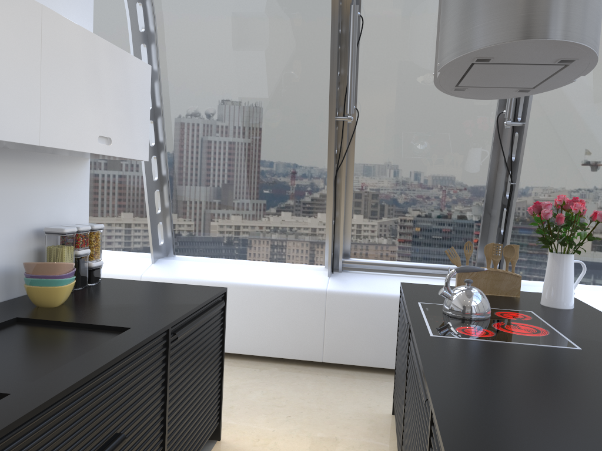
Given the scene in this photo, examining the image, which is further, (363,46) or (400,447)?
(363,46)

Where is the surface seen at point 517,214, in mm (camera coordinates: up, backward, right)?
(87, -4176, 1735)

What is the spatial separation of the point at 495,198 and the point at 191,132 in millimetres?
2516

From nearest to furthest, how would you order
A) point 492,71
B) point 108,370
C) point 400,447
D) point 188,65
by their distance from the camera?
point 108,370
point 492,71
point 400,447
point 188,65

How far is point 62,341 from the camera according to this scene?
5.95ft

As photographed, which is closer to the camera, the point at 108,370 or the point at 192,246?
the point at 108,370

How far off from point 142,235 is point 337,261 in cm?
180

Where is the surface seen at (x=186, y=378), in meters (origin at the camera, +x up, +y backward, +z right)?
(-0.68, -2.30, -0.51)

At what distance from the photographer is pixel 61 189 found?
266cm

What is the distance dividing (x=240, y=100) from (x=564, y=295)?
2.76 metres

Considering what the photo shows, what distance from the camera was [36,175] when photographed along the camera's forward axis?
2.46 metres

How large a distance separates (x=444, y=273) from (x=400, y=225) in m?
0.53

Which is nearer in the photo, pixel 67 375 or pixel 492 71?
pixel 67 375

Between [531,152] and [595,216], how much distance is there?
141 cm

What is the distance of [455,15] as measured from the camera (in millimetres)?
2020

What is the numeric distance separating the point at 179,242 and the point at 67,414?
3.39 m

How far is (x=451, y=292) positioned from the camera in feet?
8.14

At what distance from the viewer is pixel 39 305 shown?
7.18 feet

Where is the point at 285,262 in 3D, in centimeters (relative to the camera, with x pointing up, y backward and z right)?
(-33, -465, -14)

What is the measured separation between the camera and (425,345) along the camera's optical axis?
6.32ft

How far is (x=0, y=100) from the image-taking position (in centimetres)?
172

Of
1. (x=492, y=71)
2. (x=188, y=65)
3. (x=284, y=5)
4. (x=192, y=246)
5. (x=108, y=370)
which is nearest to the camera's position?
(x=108, y=370)

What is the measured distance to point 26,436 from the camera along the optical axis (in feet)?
4.04
